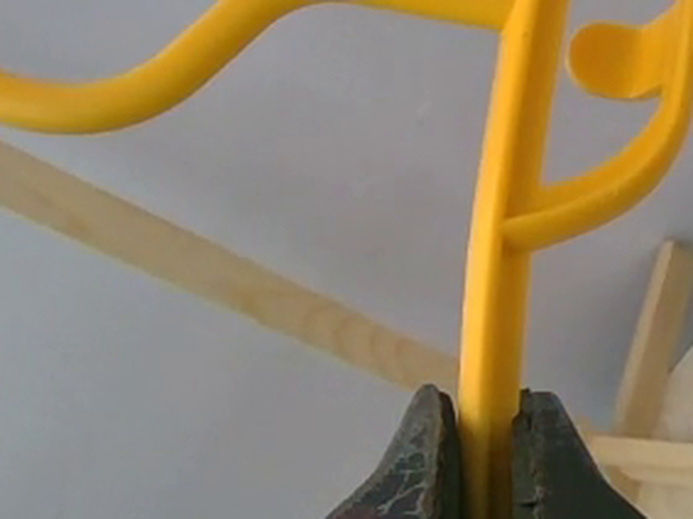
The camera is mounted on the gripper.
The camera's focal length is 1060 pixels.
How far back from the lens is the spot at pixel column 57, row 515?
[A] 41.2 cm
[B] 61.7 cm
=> B
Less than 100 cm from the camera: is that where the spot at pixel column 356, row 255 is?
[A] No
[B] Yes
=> B
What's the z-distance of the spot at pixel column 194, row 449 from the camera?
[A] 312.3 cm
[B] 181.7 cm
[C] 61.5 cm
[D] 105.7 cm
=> C
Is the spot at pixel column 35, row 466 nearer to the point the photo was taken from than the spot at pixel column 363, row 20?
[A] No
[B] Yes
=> A
